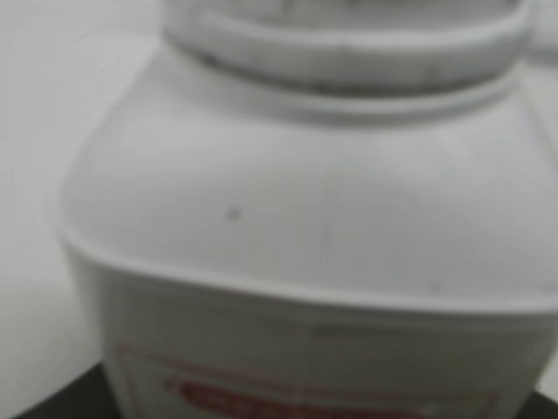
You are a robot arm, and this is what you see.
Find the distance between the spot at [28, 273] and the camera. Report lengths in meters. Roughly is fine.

0.15m

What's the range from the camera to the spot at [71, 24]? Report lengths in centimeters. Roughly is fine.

28cm

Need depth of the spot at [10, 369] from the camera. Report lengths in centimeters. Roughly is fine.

13cm

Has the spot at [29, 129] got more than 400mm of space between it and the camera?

no

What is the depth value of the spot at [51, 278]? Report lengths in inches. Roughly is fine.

6in

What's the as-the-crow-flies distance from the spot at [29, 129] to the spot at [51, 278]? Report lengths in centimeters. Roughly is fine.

9cm

